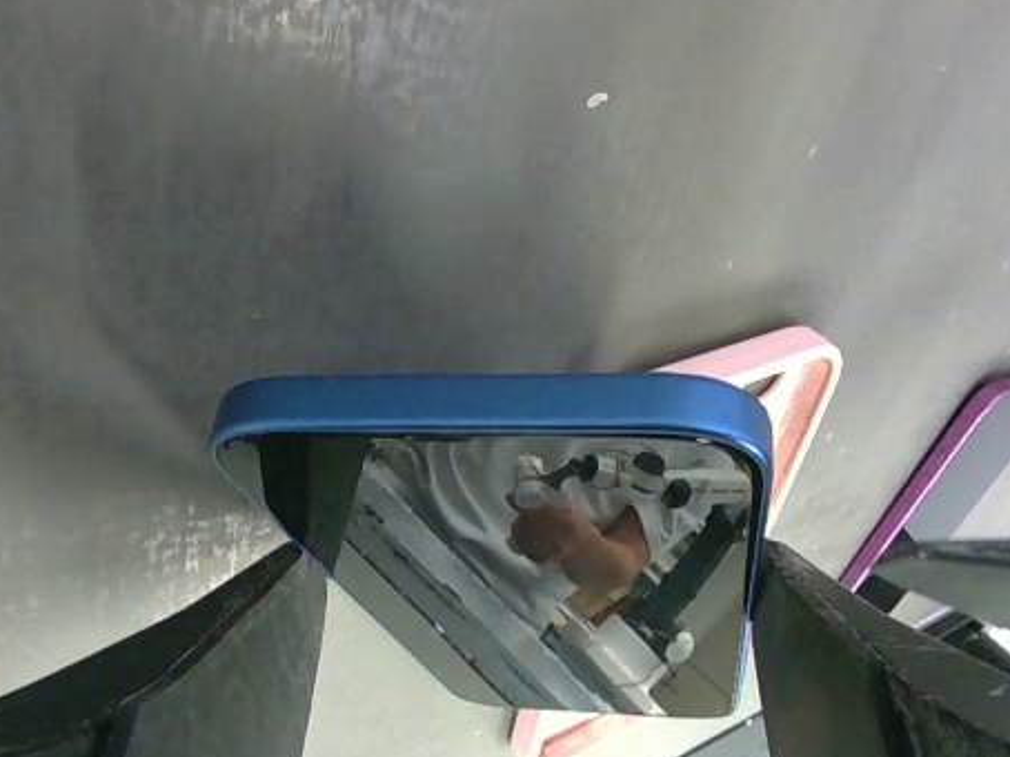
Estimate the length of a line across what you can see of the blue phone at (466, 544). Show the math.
Physical size ≈ 7.2 cm
Opposite edges: (303, 544), (761, 544)
Apparent size = 761 - 303 = 458 px
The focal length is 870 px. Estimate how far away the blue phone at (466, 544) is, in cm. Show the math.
Distance = focal length × physical size / apparent size = 870 × 7.2 / 458 = 13.7 cm
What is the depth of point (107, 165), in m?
0.10
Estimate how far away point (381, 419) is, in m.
0.10
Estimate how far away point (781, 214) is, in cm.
18.4
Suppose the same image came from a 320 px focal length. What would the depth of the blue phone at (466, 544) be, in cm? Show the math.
Distance = focal length × physical size / apparent size = 320 × 7.2 / 458 = 5.0 cm
